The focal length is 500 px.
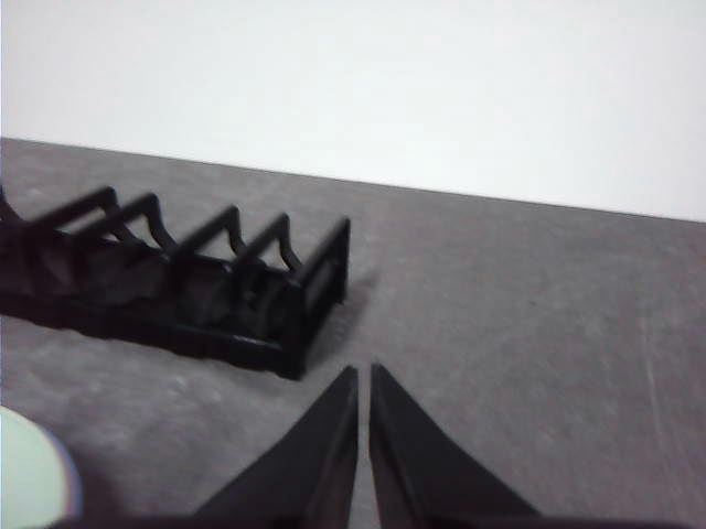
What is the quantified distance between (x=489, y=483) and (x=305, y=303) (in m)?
0.26

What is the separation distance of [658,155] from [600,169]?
6.9cm

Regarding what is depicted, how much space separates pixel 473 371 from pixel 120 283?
0.28m

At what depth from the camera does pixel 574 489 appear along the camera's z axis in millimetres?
278

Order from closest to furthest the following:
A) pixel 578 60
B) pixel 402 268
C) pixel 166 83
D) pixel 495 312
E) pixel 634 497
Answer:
pixel 634 497 < pixel 495 312 < pixel 402 268 < pixel 578 60 < pixel 166 83

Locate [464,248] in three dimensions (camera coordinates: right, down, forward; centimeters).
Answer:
(11.5, -1.6, 55.6)

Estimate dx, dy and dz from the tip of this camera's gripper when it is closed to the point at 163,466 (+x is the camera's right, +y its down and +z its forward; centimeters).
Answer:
(-11.0, 8.2, 15.1)

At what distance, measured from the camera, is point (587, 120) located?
2.115ft

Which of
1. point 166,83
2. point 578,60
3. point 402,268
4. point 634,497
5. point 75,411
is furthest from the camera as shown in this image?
point 166,83

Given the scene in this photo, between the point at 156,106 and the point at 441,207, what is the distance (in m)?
0.46

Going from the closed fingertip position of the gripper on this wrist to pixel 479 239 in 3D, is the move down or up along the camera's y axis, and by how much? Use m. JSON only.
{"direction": "up", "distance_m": 0.057}

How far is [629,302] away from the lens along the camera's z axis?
0.47 m

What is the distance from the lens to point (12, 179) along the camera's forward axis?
653 millimetres

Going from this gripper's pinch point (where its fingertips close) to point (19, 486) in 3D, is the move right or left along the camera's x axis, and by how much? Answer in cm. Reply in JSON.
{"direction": "left", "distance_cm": 16.6}

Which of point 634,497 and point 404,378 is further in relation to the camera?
point 404,378

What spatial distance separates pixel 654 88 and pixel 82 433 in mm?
690

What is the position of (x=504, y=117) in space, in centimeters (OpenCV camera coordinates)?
(18.9, -19.4, 66.3)

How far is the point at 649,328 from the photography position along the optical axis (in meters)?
0.43

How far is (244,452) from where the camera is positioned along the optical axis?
0.29m

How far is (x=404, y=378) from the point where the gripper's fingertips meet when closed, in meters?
0.24

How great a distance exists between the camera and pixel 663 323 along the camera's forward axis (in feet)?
1.45

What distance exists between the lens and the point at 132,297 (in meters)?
0.39

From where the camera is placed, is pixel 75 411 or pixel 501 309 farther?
pixel 501 309

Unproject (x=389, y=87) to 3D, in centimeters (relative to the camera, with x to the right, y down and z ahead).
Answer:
(3.8, -23.8, 67.5)

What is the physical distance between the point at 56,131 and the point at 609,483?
2.923 ft

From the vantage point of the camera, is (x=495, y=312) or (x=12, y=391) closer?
(x=12, y=391)

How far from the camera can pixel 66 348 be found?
357mm
